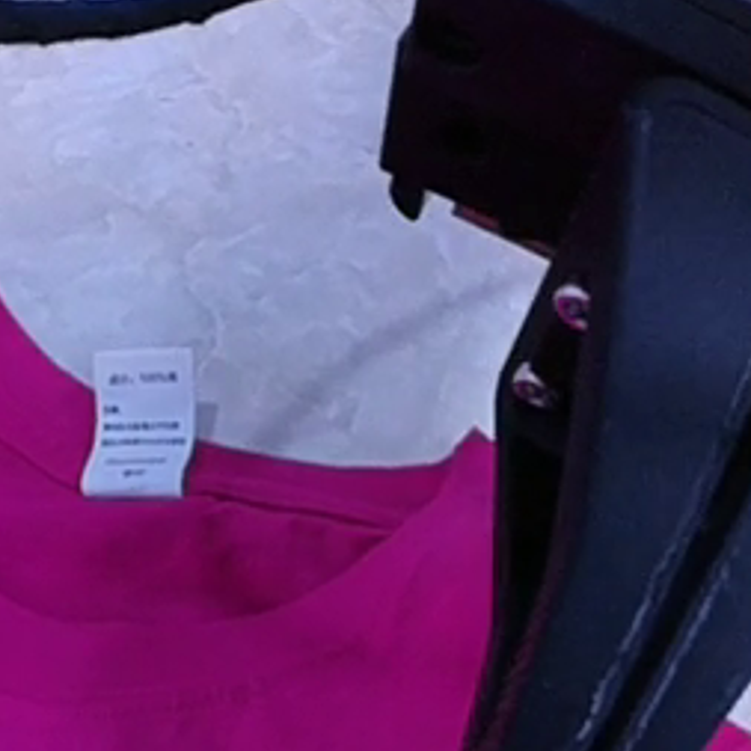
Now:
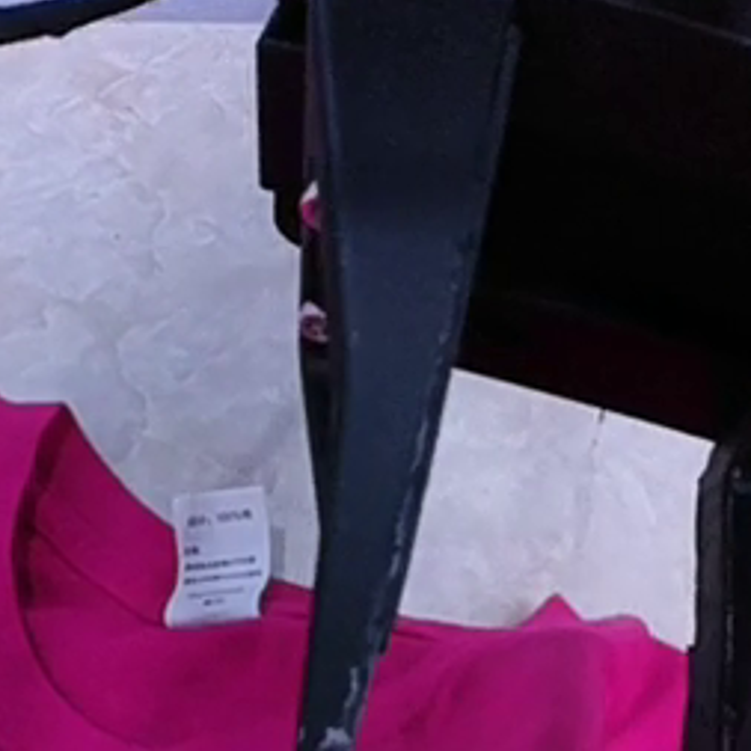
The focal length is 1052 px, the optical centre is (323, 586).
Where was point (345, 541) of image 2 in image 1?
moved
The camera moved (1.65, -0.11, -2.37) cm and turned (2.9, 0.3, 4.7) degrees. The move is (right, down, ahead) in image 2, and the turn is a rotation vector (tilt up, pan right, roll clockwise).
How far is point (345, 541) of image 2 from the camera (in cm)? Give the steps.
Match in image 1: it moved, so can't triangulate
Depth ≈ 8.9 cm
